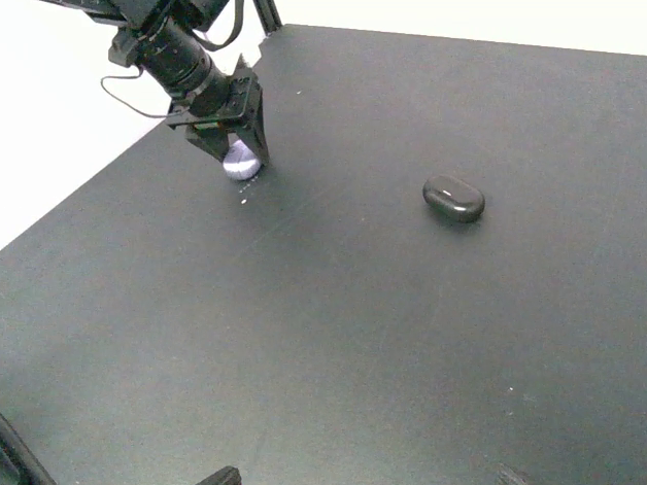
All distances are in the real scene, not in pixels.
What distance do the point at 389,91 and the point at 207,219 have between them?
11.78 inches

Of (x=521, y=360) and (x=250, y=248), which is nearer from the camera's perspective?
(x=521, y=360)

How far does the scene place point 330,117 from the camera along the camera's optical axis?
60.2 centimetres

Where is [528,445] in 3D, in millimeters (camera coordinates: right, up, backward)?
(137, -136, -287)

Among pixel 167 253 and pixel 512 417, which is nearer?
pixel 512 417

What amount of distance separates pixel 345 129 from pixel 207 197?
194 millimetres

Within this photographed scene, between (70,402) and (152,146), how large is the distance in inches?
15.29

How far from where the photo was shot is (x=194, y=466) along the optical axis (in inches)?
13.57

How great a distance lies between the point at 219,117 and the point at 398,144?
0.668ft

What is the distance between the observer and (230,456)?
0.34m

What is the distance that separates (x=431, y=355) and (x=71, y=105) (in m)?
0.63

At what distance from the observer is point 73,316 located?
488 millimetres

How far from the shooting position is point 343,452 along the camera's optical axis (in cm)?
32.0

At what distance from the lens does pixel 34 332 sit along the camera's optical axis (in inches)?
19.33

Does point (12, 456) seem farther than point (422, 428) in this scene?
Yes

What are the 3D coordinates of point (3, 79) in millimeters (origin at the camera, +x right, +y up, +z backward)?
(-415, 212, -607)

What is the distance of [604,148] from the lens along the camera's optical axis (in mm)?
433

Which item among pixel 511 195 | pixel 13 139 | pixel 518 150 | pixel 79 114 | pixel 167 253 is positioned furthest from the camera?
pixel 79 114

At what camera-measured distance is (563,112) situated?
1.583ft

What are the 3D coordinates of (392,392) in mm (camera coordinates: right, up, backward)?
(53, -115, -337)

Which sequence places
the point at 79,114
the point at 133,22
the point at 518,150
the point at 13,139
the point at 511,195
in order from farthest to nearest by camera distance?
the point at 79,114 > the point at 13,139 > the point at 518,150 > the point at 511,195 > the point at 133,22

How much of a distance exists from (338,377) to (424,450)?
0.287ft

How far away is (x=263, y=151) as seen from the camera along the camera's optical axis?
544mm
